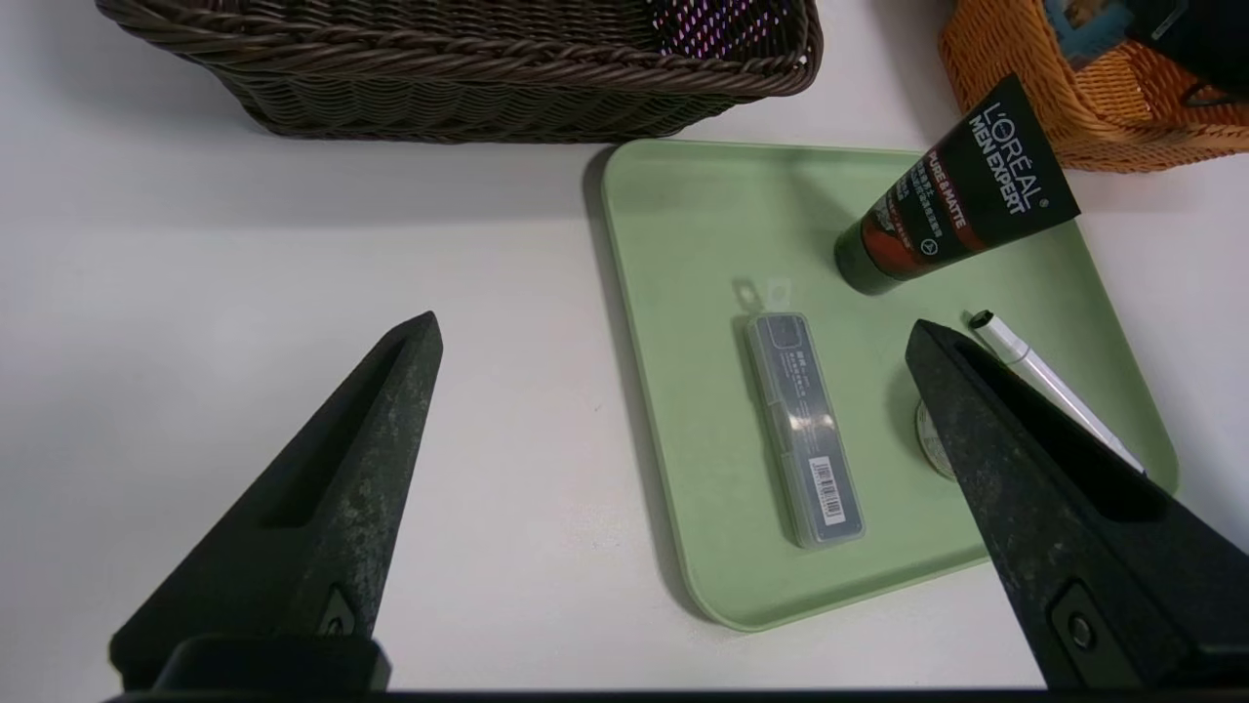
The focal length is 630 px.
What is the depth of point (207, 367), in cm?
26.1
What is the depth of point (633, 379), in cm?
32.5
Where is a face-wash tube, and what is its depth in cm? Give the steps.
Position in the image: (982, 193)
Endpoints: (836, 243), (1048, 143)
Size in pixels = sqrt((1048 - 836)^2 + (243 - 143)^2) = 234 px
Physical size ≈ 12.3 cm
Depth = focal length * physical size / size in pixels = 630 * 12.3 / 234 = 33.1 cm
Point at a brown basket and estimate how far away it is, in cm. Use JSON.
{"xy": [344, 69], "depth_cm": 22.6}
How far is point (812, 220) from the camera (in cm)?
40.1
